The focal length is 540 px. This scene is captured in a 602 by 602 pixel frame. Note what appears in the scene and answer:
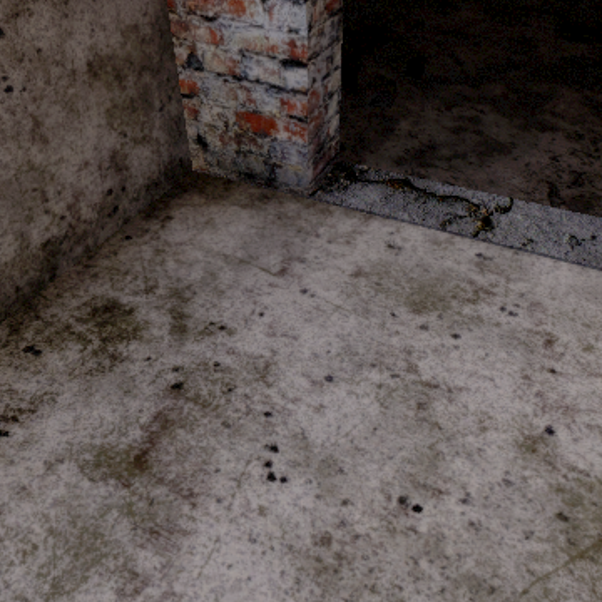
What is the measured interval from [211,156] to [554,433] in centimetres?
150

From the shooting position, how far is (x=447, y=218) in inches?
72.8

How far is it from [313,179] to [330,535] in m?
1.23

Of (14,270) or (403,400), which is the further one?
(14,270)

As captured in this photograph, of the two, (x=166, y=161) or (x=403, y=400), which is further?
(x=166, y=161)

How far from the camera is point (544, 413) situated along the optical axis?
4.25ft

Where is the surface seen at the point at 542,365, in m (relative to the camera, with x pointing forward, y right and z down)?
(1.40, 0.63, 0.16)

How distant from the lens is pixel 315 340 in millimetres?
1479

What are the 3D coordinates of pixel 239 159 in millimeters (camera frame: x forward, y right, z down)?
(1993, -229, -545)

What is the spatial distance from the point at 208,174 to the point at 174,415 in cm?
110

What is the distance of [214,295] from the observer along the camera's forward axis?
1615 mm

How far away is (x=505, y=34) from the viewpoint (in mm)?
3396

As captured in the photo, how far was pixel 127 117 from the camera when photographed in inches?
67.4

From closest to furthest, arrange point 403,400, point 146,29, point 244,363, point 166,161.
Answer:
point 403,400
point 244,363
point 146,29
point 166,161

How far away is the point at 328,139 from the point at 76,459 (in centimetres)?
133

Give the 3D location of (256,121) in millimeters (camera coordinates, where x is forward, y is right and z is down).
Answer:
(1843, -156, -646)

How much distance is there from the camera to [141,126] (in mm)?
1781

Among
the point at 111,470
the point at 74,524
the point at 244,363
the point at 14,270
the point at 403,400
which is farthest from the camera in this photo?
the point at 14,270

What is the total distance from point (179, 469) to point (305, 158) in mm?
1099

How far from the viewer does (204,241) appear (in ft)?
5.91

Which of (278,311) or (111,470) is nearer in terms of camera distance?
(111,470)

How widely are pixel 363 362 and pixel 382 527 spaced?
1.34 feet

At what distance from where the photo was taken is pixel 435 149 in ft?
7.26
